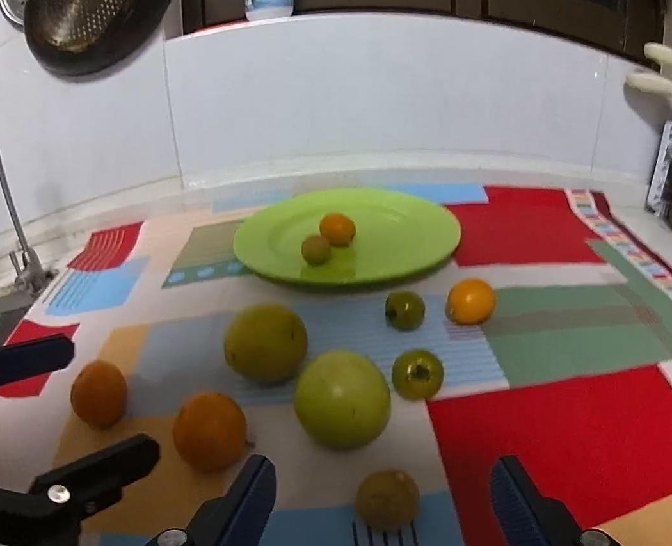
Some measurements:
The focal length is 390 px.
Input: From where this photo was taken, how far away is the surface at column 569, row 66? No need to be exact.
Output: Its depth is about 428mm.
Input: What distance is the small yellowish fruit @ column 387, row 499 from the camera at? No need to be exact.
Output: It's roughly 139mm from the lens.
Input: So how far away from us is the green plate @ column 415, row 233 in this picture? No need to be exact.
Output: Roughly 385mm.
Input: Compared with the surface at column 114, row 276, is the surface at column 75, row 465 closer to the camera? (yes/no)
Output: yes
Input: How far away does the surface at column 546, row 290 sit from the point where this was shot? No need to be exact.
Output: Close to 305mm.
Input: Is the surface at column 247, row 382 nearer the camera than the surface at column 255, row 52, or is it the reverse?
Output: The closer one is the surface at column 247, row 382.
